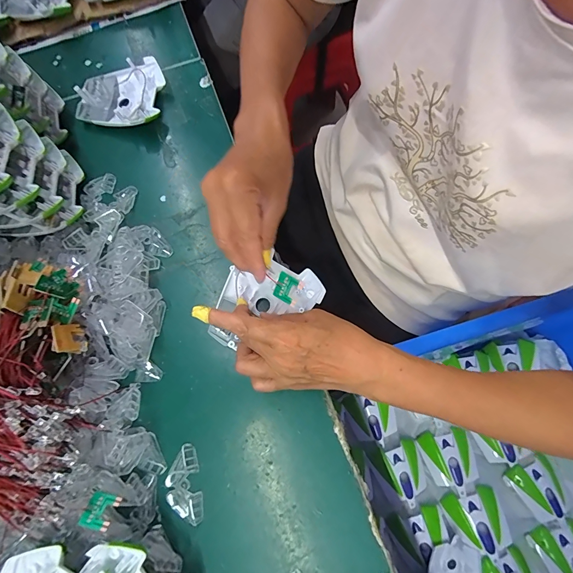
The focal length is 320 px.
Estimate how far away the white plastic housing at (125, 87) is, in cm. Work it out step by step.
Opposite edges: (73, 88), (163, 88)
Real span: about 11.8 cm
Apparent span = 163 - 73 = 90 px
Distance from the camera = focal length * real span / apparent span = 320 * 11.8 / 90 = 42.0 cm
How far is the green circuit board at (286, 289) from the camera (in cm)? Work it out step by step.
Opposite edges: (296, 275), (286, 304)
Real span: about 2.6 cm
Apparent span = sqrt((296 - 286)^2 + (304 - 275)^2) = 31 px
Distance from the camera = focal length * real span / apparent span = 320 * 2.6 / 31 = 26.8 cm
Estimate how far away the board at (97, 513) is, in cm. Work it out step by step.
Opposite edges: (108, 493), (89, 530)
Real span: about 3.4 cm
Apparent span = sqrt((108 - 89)^2 + (530 - 493)^2) = 42 px
Distance from the camera = focal length * real span / apparent span = 320 * 3.4 / 42 = 25.9 cm
